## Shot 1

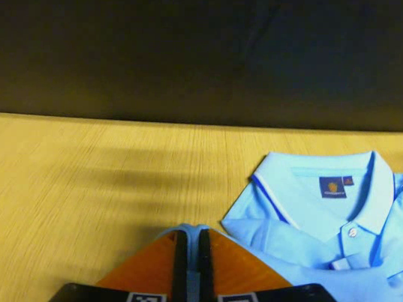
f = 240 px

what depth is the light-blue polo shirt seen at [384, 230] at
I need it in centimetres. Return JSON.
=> {"answer_cm": 17.3}
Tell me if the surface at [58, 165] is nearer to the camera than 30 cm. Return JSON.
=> {"answer": true}
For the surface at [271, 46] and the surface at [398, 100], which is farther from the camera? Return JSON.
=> {"answer": "surface at [398, 100]"}
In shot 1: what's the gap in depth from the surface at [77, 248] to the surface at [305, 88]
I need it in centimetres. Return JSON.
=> {"answer_cm": 5.8}
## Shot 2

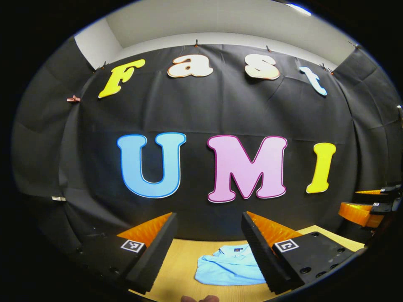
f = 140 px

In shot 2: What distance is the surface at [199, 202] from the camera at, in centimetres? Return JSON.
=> {"answer_cm": 54.2}
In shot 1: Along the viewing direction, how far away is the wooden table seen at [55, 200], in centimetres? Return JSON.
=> {"answer_cm": 20.0}
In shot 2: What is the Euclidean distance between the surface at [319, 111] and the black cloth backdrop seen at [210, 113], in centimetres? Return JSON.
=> {"answer_cm": 56.6}
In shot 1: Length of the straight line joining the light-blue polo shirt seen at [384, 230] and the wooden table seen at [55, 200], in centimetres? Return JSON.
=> {"answer_cm": 32.2}
